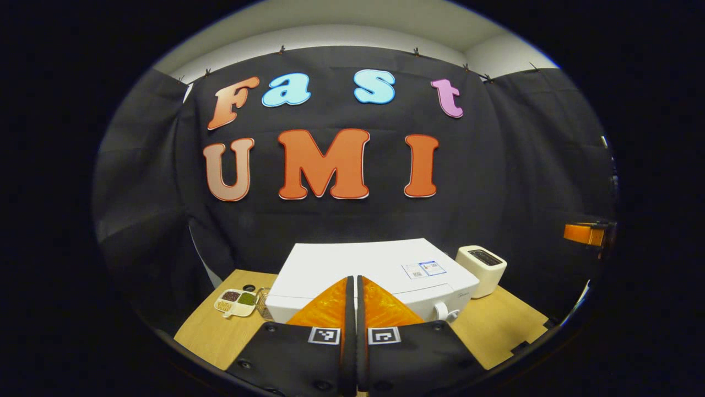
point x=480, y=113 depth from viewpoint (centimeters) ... 69.0
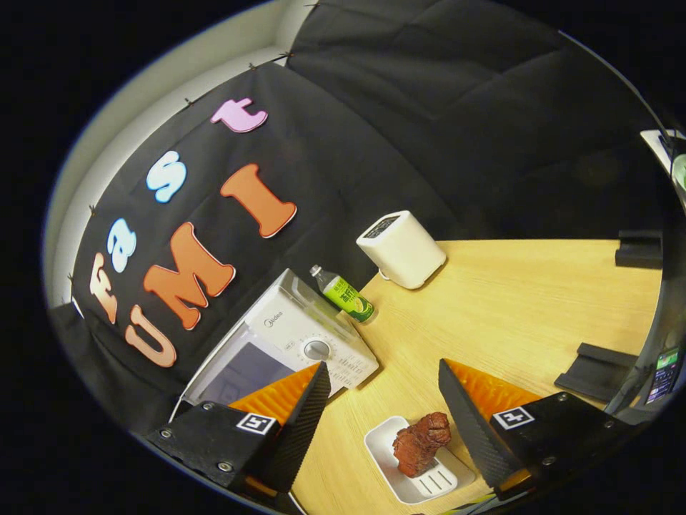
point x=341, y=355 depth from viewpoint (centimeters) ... 33.7
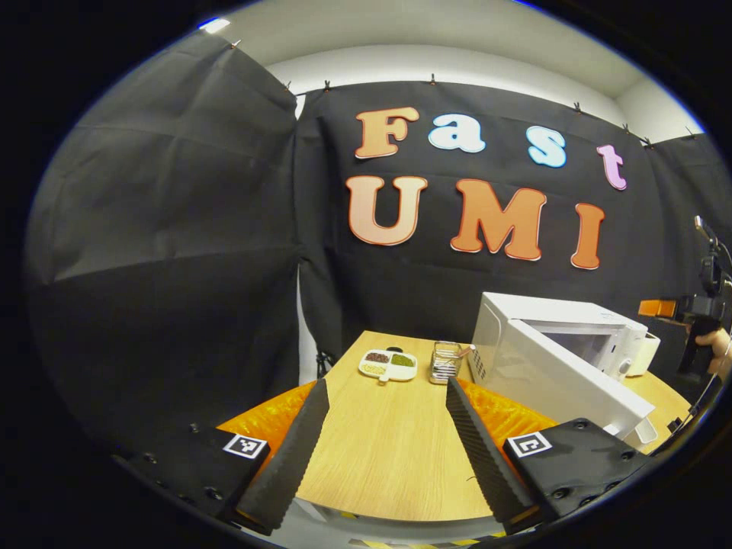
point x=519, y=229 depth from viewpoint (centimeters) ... 78.8
